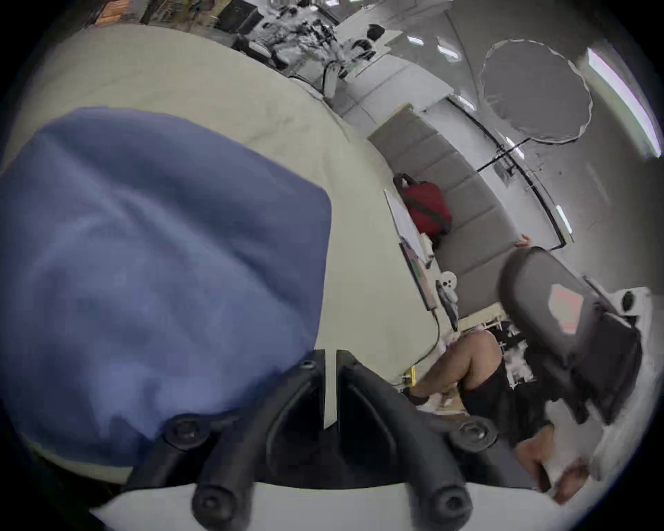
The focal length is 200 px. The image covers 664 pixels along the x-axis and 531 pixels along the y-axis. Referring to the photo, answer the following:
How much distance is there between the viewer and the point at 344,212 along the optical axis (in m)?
0.302

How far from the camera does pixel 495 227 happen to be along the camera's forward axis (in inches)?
22.29

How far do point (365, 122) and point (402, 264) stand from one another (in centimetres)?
302.4

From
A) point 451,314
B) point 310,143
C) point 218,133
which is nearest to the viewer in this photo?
point 218,133

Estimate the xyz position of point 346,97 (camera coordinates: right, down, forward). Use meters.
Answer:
(0.247, -3.057, 2.696)

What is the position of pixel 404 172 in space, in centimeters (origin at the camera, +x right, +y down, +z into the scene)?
(35.6, -46.1, 85.6)

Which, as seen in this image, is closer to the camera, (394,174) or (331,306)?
(331,306)

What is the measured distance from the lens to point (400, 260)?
0.397 metres

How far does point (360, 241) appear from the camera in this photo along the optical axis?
29.6 centimetres

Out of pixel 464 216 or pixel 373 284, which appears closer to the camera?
pixel 373 284

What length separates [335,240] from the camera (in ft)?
0.805

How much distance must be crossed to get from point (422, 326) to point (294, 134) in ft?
1.430

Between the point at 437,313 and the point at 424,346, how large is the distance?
0.168m

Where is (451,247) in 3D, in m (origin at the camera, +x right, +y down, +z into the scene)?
(0.469, -0.072, 0.680)

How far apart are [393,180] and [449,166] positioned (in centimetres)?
27.4

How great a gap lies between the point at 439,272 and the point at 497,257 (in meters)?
0.243

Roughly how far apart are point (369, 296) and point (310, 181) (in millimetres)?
180

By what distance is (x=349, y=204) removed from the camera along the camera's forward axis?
13.05 inches

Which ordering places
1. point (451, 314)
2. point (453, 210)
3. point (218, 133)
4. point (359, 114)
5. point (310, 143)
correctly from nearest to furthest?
point (218, 133), point (310, 143), point (451, 314), point (453, 210), point (359, 114)

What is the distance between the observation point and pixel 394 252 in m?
0.388

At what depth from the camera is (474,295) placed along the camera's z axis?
23.60 inches

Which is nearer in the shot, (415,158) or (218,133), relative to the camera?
(218,133)

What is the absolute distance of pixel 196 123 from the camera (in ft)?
0.480
